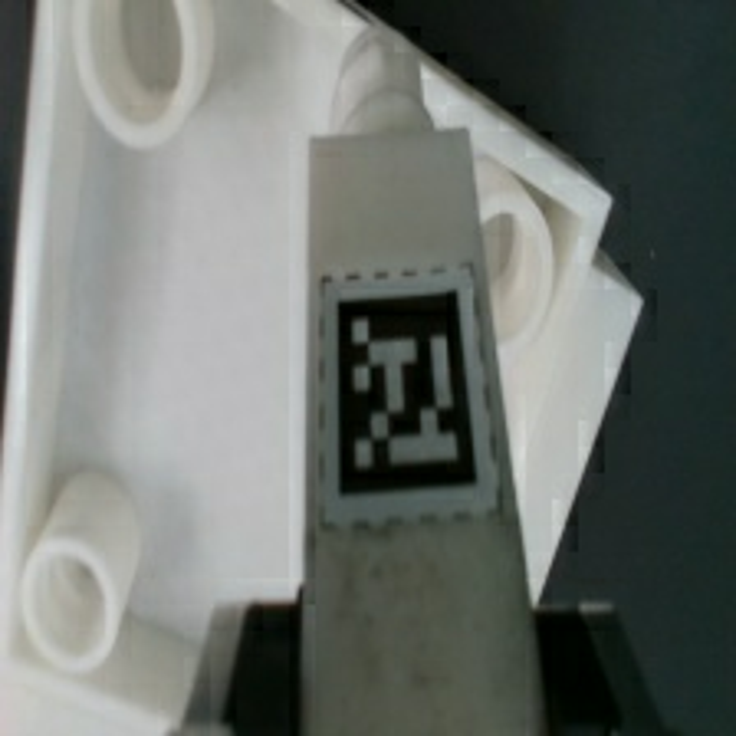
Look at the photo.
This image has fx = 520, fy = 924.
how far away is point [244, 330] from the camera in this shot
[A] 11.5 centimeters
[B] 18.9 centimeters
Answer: B
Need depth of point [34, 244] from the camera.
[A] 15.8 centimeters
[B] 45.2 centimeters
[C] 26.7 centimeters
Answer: A
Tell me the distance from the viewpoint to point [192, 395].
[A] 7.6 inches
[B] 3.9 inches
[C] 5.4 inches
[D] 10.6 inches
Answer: A
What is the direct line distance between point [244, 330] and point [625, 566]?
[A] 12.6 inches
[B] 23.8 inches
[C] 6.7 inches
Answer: C
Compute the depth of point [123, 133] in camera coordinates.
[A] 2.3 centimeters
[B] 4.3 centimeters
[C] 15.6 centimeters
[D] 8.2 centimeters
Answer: C
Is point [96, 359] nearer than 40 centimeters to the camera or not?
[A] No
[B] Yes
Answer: B
